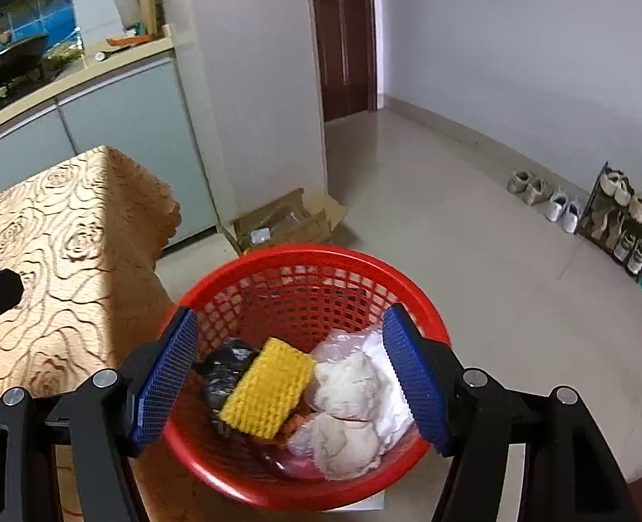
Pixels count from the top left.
For the spot at x=419, y=97 versus the spot at x=238, y=208, closer to the camera is the spot at x=238, y=208.
For the spot at x=174, y=351 versus the spot at x=296, y=117, closer to the camera is the spot at x=174, y=351.
For the spot at x=509, y=357 versus the spot at x=306, y=28, closer to the camera is the spot at x=306, y=28.
Relative to the camera, the spot at x=489, y=360 sits at a depth of 86.8 cm.
The segment joining the spot at x=509, y=357 and the spot at x=296, y=117 has a length of 92.7 cm.
The spot at x=306, y=28 and the spot at x=489, y=360 are 103.4 cm apart.
